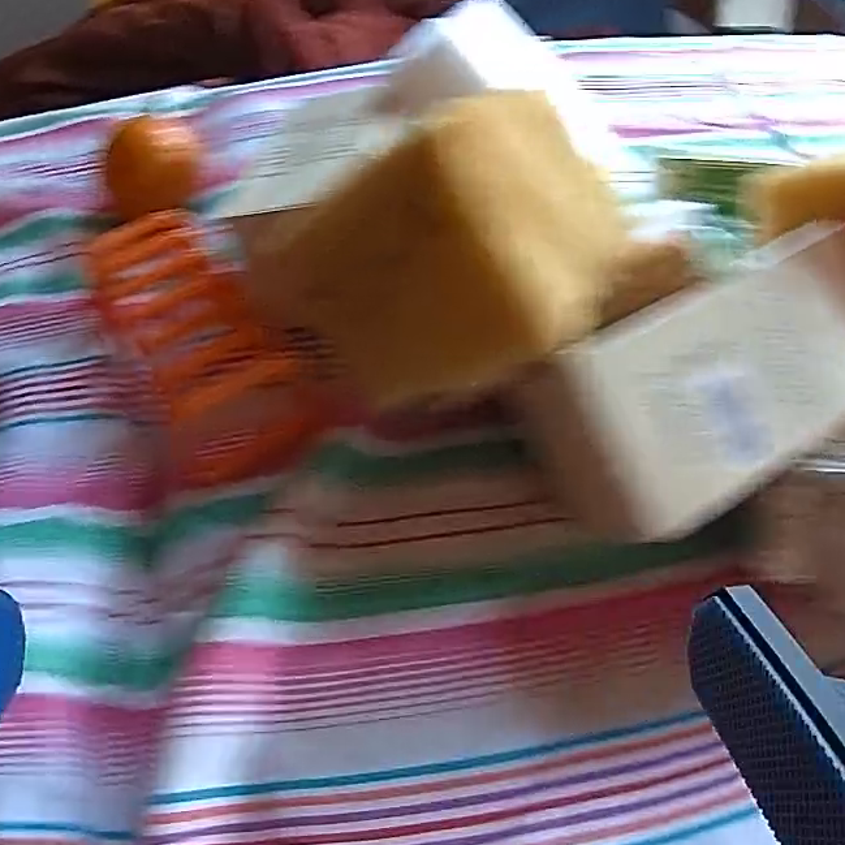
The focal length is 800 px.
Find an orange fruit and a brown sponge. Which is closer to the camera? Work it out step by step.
Orange fruit: at (151, 158), depth ≈ 33.9 cm
Brown sponge: at (470, 253), depth ≈ 17.5 cm
Depths: 17.5 < 33.9
Answer: brown sponge
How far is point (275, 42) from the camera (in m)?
0.570
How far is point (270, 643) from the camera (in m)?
0.192
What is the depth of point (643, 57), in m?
0.452
